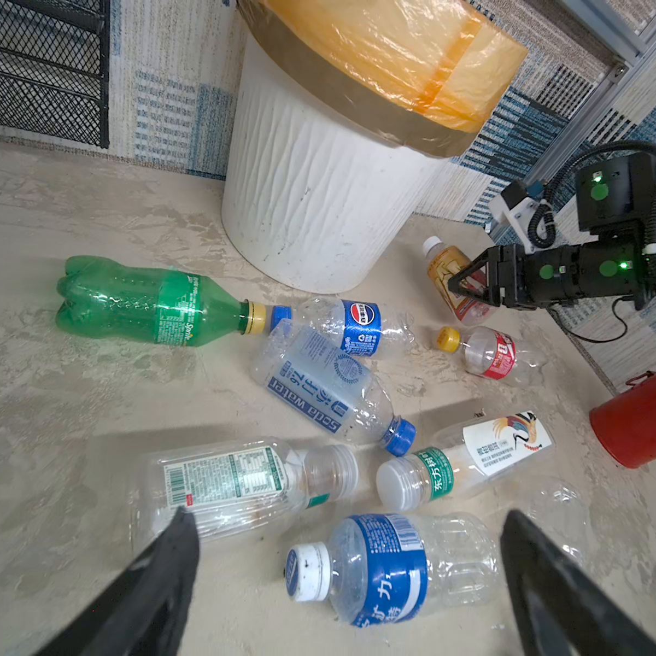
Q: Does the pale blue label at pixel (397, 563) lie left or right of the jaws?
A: right
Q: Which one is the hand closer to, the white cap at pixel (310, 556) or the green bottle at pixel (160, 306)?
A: the white cap
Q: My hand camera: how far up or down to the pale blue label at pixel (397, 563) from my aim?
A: down 16.0 cm
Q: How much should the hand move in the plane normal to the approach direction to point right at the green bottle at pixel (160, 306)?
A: left 14.8 cm, then down 3.8 cm
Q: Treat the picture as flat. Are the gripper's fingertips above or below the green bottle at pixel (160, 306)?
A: below
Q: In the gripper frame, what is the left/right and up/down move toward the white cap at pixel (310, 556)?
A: left 2.4 cm, then down 15.2 cm
